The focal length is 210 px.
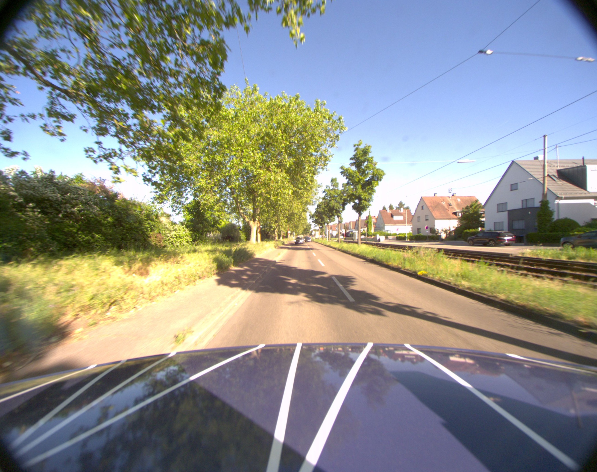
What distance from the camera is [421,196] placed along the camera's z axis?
173 ft

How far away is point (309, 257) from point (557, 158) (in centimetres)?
3990

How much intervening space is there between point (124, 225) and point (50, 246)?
3.98m

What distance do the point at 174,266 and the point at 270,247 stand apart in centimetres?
1809

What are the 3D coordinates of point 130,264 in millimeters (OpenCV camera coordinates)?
(-5864, 925, 7287)

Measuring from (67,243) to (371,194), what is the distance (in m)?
20.3

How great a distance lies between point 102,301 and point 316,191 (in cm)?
3697

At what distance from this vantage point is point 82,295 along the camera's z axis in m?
4.05

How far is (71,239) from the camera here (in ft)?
33.4

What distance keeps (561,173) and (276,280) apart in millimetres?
40796

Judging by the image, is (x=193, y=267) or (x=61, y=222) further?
(x=61, y=222)

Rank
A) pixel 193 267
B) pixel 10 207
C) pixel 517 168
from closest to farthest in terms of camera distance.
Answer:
pixel 193 267 → pixel 10 207 → pixel 517 168

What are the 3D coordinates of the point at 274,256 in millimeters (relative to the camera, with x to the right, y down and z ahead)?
(-2041, 1454, 17191)

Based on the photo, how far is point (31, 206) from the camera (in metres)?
8.82

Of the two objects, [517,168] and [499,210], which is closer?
[517,168]

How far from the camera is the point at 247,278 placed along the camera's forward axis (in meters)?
8.34

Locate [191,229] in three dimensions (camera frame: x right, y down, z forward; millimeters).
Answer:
(-10595, -882, 20572)

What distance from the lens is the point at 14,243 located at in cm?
745

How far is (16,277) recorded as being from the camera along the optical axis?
14.9ft

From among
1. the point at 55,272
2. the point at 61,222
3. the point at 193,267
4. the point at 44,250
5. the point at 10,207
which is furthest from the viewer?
the point at 61,222

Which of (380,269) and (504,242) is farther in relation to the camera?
(504,242)

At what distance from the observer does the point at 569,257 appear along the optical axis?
1053cm

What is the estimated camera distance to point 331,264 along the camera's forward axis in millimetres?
11626
